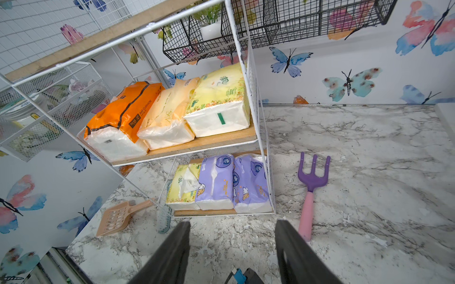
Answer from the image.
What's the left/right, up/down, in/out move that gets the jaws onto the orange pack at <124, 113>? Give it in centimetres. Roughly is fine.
Left 18 centimeters / up 1 centimeter / forward 19 centimeters.
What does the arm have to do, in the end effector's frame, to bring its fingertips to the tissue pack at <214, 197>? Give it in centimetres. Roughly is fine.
Measured from the fingertips in the end effector's frame, the tissue pack at <214, 197> lies 4 centimeters to the left, 21 centimeters down and 23 centimeters forward.
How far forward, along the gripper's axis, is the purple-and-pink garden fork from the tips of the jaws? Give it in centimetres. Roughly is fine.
Approximately 26 centimeters.
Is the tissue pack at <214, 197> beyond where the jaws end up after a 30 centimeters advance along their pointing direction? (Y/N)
N.
